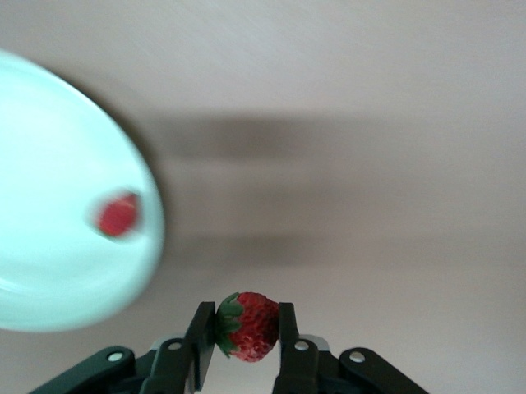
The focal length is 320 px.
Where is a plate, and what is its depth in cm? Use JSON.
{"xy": [49, 272], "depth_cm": 25.1}
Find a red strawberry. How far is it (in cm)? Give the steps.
Pixel: (247, 326)
Edges: (245, 360), (248, 292)
Span in the image = √((248 − 245)² + (360 − 292)²) = 68 px
Real span ≈ 2.9 cm
Distance = focal length × real span / span in the image = 320 × 2.9 / 68 = 13.6 cm
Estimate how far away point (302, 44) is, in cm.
21.0
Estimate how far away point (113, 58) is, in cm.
20.7
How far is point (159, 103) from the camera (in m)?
0.218
